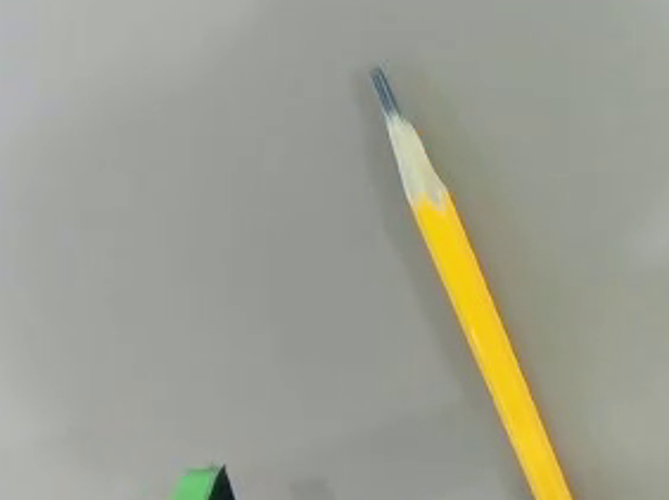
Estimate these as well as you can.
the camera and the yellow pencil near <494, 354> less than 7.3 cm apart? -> No.
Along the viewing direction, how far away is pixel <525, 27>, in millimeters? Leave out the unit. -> 152
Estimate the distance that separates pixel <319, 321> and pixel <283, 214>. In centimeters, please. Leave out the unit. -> 2.4
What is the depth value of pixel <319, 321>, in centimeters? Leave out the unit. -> 17.9
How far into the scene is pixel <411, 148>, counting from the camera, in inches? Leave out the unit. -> 6.2
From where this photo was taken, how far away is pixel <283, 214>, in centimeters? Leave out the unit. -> 17.1
